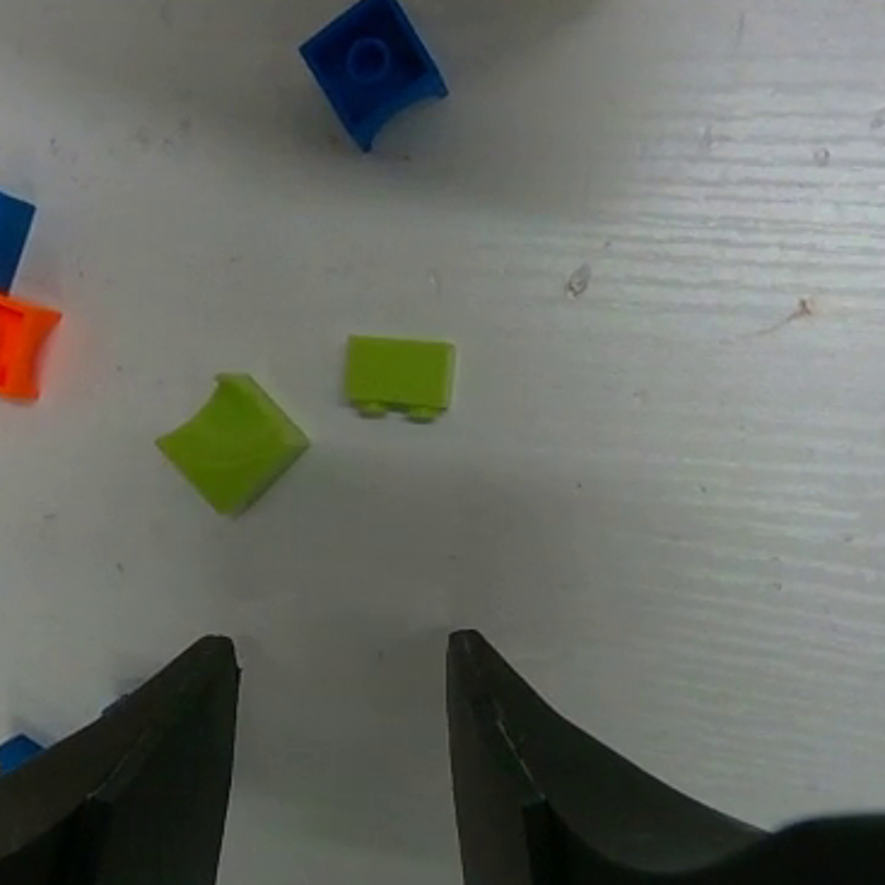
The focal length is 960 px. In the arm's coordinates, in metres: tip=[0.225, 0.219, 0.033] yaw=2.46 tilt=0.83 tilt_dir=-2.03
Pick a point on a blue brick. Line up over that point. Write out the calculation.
Blue brick: pixel (372, 63)
Spot straight below the gripper: (357, 640)
Error right in the picture ≈ 0.007 m
Error up in the picture ≈ 0.088 m
Picture right, in the arm's axes = (cos(yaw), sin(yaw)) = (cos(2.46), sin(2.46)) = (-0.777, 0.630)
Picture up, in the arm's axes = (-sin(yaw), cos(yaw)) = (-0.630, -0.777)
Move = error right * picture right + error up * picture up = 0.007 * (-0.777, 0.630) + 0.088 * (-0.630, -0.777) = (-0.061, -0.064) m
Goal = tip + move = (0.225, 0.219) + (-0.061, -0.064) = (0.164, 0.155) m
Distance to move = sqrt((-0.061)^2 + (-0.064)^2) = 0.088 m
Lined up before moving (within 0.02 m)? 0.088 >= 0.02, so no
